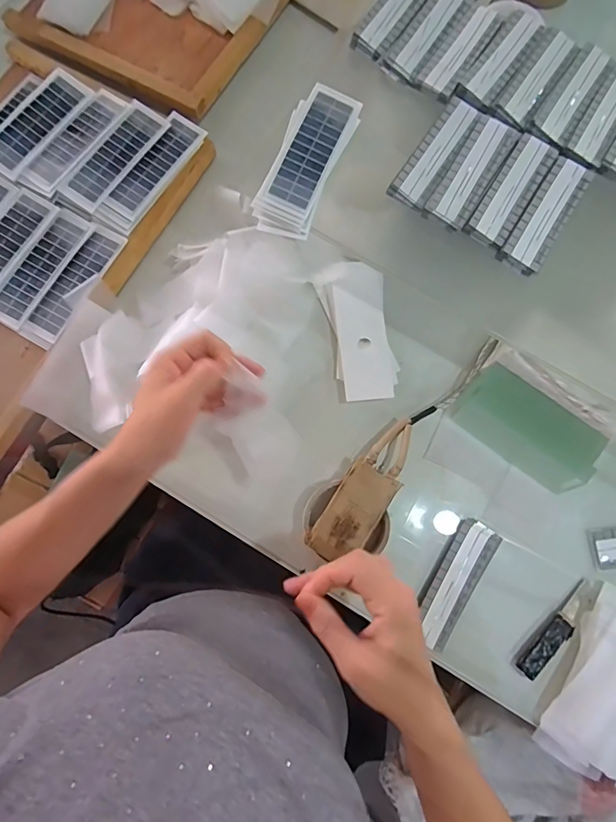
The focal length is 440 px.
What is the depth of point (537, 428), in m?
0.450
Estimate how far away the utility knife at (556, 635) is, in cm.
44.9
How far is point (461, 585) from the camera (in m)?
0.453
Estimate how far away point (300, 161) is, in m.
0.428
